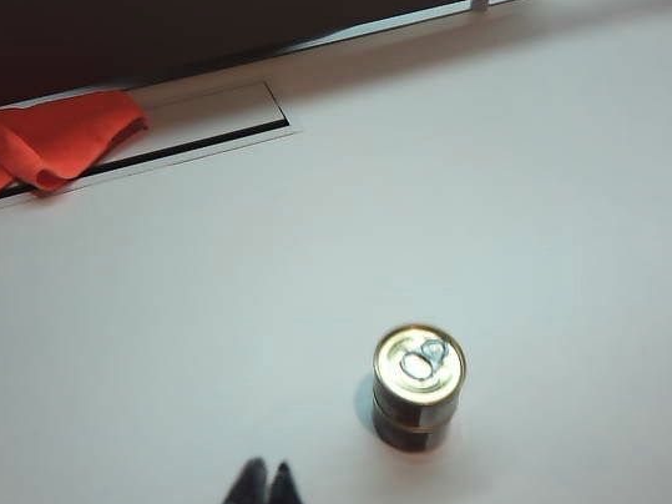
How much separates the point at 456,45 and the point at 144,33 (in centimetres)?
37.2

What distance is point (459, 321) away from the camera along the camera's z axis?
44.2 centimetres

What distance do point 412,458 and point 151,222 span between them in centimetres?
31.1

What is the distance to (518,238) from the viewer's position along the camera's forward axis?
0.50 m

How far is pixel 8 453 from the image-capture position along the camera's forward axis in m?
0.38

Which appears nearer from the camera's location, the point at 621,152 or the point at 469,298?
the point at 469,298

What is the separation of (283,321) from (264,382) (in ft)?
0.18

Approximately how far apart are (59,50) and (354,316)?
42.1cm

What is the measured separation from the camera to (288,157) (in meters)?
0.58

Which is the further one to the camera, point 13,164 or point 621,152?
point 621,152

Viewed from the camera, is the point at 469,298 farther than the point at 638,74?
No

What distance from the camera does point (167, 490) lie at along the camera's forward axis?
359 mm

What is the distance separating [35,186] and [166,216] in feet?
0.47

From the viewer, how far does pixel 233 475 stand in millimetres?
365

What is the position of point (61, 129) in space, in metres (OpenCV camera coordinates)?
(-0.285, -0.128, 0.586)

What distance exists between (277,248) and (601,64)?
0.46m

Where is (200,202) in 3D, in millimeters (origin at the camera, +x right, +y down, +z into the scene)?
(-129, -47, 536)

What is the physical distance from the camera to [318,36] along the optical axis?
73.1 cm

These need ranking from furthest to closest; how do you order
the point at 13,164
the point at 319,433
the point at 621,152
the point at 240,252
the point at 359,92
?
1. the point at 359,92
2. the point at 621,152
3. the point at 13,164
4. the point at 240,252
5. the point at 319,433

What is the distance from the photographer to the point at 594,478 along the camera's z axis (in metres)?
0.36

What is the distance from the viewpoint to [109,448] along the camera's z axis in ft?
1.24

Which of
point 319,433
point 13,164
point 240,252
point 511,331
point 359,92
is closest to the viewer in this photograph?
point 319,433

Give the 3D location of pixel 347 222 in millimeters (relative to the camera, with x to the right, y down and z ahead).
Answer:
(10, -27, 514)
